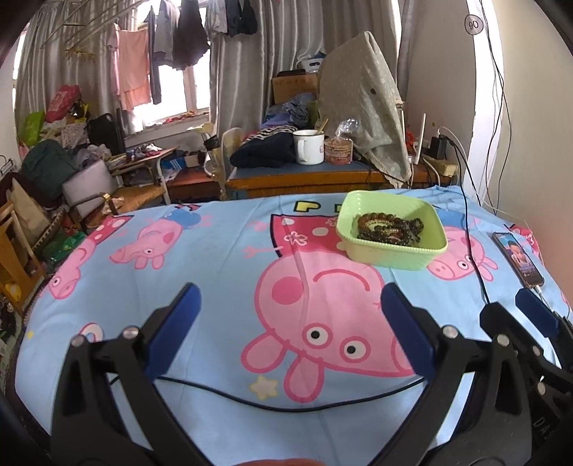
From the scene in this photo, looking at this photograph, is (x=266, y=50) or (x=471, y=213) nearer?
(x=471, y=213)

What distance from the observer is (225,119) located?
146.8cm

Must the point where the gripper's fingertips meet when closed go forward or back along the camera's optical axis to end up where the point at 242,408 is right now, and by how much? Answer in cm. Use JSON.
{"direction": "forward", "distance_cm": 2.3}

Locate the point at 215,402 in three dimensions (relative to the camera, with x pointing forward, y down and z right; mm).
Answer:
(156, 173, -73)

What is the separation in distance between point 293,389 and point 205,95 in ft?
6.737

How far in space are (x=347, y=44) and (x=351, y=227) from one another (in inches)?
23.46

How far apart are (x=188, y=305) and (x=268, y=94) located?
1.572 meters

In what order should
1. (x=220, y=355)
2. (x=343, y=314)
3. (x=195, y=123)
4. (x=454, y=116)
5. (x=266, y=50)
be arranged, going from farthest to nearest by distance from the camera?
(x=195, y=123)
(x=266, y=50)
(x=454, y=116)
(x=343, y=314)
(x=220, y=355)

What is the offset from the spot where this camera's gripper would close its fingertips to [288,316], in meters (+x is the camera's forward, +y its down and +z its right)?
(0.117, 0.072, -0.002)

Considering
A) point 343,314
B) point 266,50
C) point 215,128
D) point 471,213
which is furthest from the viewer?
point 215,128

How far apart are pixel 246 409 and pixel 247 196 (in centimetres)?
49.3

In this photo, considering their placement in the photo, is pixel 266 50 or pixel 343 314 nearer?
pixel 343 314

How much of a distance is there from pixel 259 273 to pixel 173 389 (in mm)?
199

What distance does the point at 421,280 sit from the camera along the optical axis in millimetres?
270

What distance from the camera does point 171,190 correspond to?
5.096ft

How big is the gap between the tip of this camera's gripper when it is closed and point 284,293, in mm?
157

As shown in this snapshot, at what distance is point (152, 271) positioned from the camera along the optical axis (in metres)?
0.312

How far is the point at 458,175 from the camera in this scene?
0.502 m

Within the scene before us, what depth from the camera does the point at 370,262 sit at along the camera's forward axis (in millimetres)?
306

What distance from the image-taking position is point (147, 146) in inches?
56.20

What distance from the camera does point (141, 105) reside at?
1.245m

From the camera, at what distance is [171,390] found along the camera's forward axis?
0.524ft

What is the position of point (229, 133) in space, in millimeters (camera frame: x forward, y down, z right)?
(1109, -511, -331)

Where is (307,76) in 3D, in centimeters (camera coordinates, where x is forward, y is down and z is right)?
(123.3, -100.8, 12.0)

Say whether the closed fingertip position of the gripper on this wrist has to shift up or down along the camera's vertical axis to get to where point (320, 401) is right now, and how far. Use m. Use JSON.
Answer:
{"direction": "down", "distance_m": 0.129}

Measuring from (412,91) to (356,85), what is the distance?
37.3 cm

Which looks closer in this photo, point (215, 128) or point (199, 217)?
point (199, 217)
